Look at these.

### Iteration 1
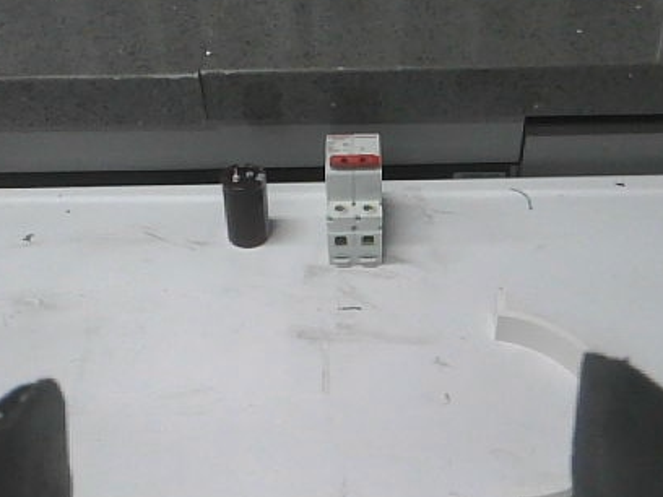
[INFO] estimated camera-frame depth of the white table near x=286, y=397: 44.6 cm.
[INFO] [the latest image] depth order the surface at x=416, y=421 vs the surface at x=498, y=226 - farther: The surface at x=498, y=226.
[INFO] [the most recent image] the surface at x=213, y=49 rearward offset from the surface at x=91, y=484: 15.4 cm.

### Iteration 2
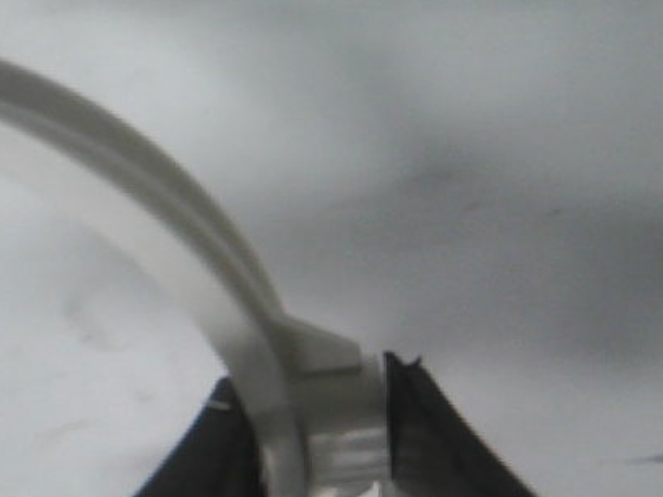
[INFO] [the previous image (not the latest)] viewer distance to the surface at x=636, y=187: 58.1 cm.
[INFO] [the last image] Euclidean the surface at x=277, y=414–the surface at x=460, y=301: 10.0 cm.
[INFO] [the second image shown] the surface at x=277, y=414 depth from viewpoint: 10.3 cm.
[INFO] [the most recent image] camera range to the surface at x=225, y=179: 18.3 cm.
